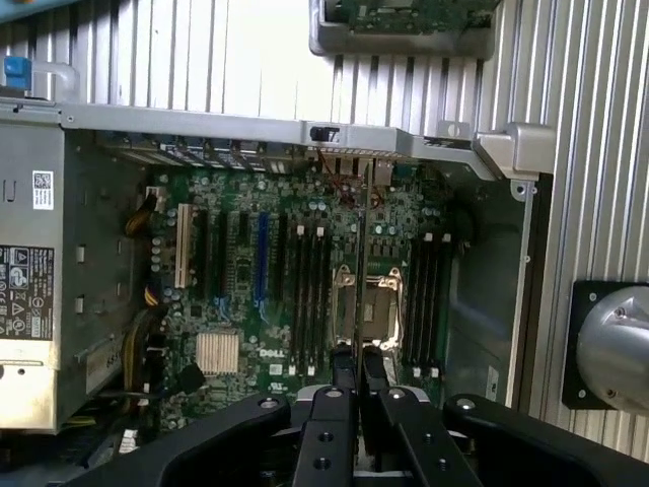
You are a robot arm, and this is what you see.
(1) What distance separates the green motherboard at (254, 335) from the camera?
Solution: Roughly 430mm from the viewpoint.
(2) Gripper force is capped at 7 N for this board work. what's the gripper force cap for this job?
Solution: 7 N
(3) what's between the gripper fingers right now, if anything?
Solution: a long thin rod-like piece
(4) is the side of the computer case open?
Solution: yes, it's open
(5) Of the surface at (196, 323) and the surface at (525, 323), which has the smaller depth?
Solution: The surface at (525, 323) is the nearer one.
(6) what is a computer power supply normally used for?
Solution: It converts mains power into the low voltages the computer's parts run on.
